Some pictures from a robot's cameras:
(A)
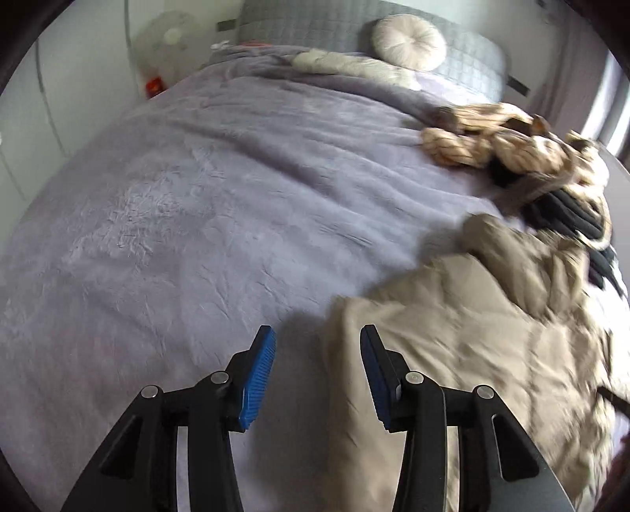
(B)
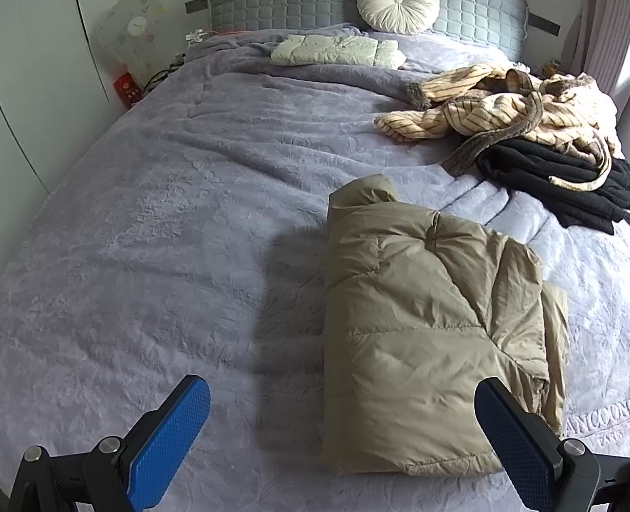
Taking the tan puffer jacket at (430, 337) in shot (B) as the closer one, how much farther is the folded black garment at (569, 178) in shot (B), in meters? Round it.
0.22 metres
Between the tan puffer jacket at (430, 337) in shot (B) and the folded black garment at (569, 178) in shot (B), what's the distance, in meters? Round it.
0.55 metres
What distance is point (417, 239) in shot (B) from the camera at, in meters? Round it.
0.36 metres
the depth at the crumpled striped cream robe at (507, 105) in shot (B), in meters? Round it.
0.52 metres
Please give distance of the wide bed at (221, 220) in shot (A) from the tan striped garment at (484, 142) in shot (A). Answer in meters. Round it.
0.56 metres
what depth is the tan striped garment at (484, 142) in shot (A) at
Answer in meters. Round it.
0.40 metres
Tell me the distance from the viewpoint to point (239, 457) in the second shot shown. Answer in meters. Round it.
0.30 metres
